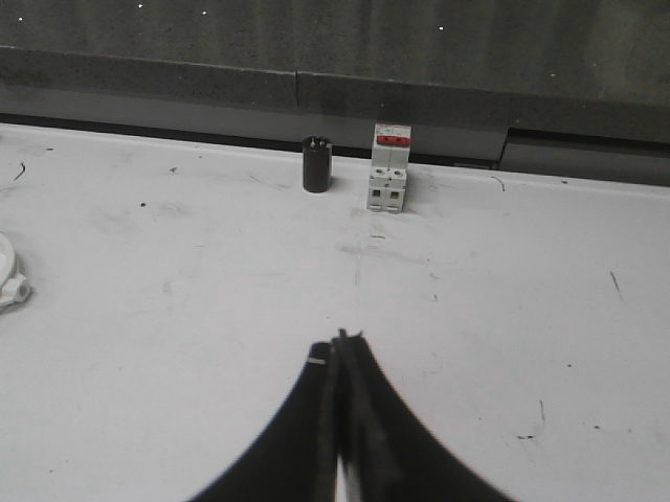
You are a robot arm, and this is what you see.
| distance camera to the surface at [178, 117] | 23.4in. |
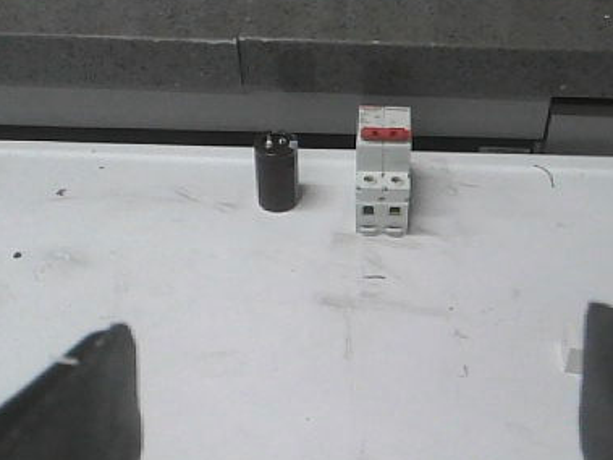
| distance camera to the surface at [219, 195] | 22.7in. |
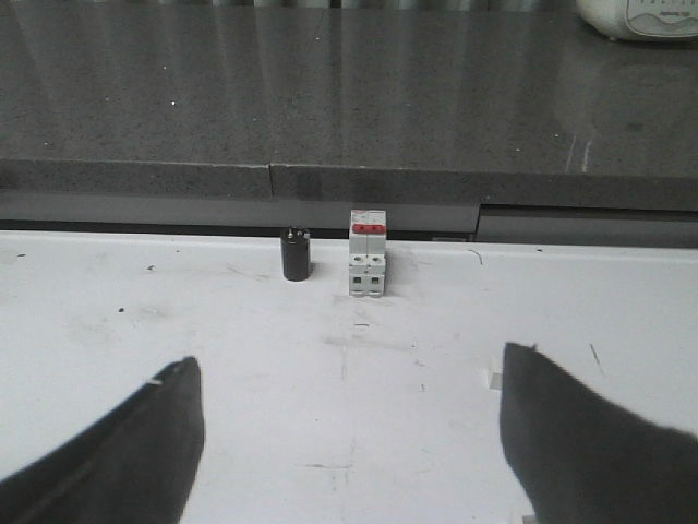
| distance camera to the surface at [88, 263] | 22.8in. |
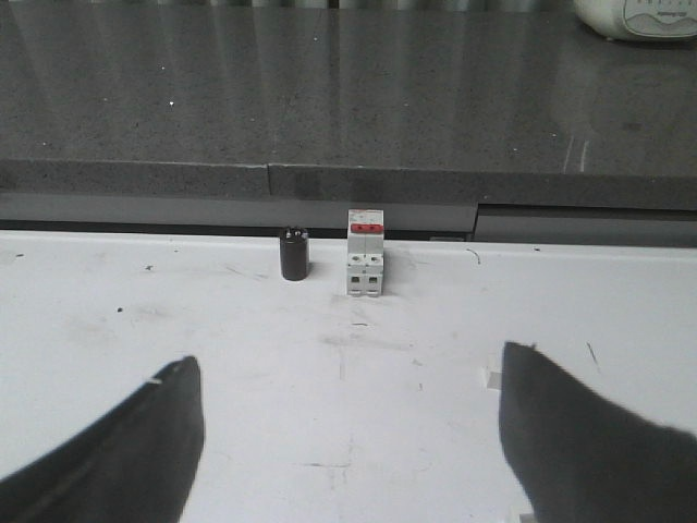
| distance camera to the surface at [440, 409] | 17.2in. |
